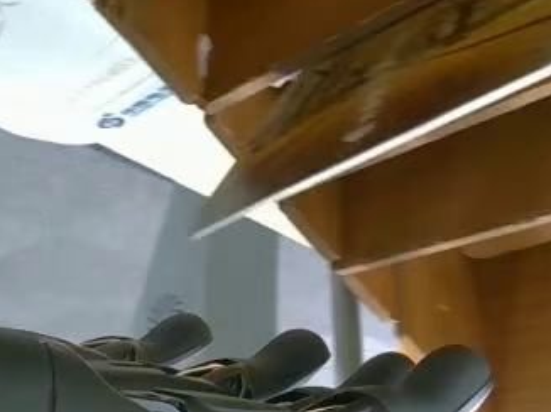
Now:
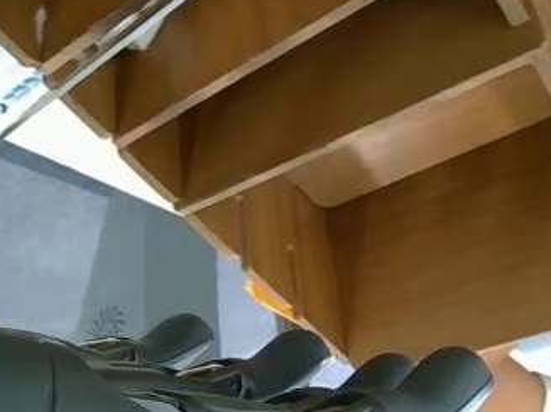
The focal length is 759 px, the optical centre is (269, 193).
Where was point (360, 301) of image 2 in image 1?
[512, 364]
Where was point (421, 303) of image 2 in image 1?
out of view
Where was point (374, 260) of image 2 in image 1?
[532, 326]
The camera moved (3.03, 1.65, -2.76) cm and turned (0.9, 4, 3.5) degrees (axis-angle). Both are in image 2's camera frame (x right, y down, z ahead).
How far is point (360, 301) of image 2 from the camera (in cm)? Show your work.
Same point in image 1: (512, 364)
Lens distortion: small
Corrected for the turn = (512, 364) rotated by (-0.9, -4, -3.5) degrees = (466, 360)
Parallax in x = 466 - 360 = 106 px
Pixels from centre = 466 - 269 = 197 px
Depth = (focal length · move right - pixels from centre · move ahead) / parallax = (759 · 3.03 - 197 · (-2.76)) / 106 = (2299.77 - (-543.72)) / 106 = 2843.49 / 106 = 26.8 cm
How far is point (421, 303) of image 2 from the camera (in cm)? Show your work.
Same point in image 1: out of view, so can't triangulate
Depth by eye ≈ 24.7 cm
